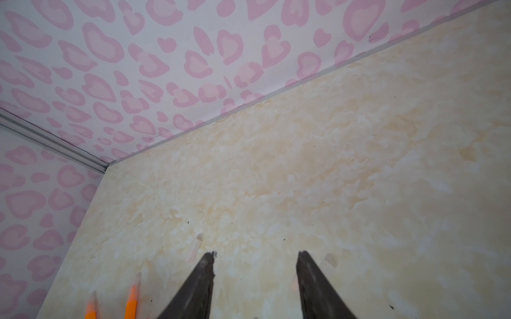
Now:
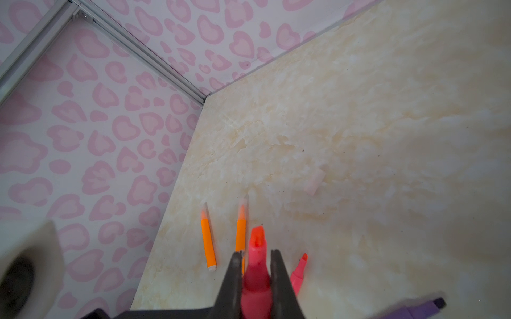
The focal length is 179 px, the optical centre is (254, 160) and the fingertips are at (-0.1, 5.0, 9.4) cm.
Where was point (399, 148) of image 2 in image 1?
[241, 217]
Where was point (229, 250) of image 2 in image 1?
out of view
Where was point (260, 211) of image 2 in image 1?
[151, 287]
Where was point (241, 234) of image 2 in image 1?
[130, 318]
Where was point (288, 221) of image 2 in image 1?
[173, 291]
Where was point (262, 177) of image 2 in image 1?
[155, 251]
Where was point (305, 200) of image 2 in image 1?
[187, 267]
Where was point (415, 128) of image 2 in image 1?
[249, 203]
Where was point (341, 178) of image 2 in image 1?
[211, 243]
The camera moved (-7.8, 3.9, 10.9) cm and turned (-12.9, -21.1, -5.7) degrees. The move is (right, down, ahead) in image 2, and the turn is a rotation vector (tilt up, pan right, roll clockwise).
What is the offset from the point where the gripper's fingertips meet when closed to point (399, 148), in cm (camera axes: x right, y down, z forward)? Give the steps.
Match in image 1: (241, 217)
Lens distortion: small
Corrected for the turn = (241, 217) rotated by (12.9, 21.1, 5.7) degrees = (304, 178)
Parallax in x = 304 − 399 = -95 px
Pixels from centre = 304 − 254 = 50 px
Depth = (focal length × move right − pixels from centre × move ahead) ÷ parallax = (179 × (-7.8) − 50 × 10.9) ÷ (-95) = (-1396.2 − 545) ÷ (-95) = -1941.2 ÷ (-95) = 20.4 cm
Right of the camera = (x − centre x) × depth ÷ focal length = (399 − 254) × 20.4 ÷ 179 = 16.5 cm
Down from the camera = (y − centre y) × depth ÷ focal length = (148 − 160) × 20.4 ÷ 179 = -1.4 cm
Offset = (right, down, depth) − fingertips = (16.5, -1.4, 20.4) − (-0.1, 5.0, 9.4) = (16.6, -6.4, 11.0) cm
Between the fingers? no
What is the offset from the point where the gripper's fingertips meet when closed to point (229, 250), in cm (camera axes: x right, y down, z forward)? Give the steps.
Match in image 1: out of view, so can't triangulate
Depth ≈ 31.3 cm
Right of the camera ≈ -4.4 cm
Down from the camera ≈ 14.8 cm
Offset = (right, down, depth) − fingertips = (-4.4, 14.8, 31.3) − (-0.1, 5.0, 9.4) = (-4.3, 9.8, 21.9) cm
Between the fingers? no
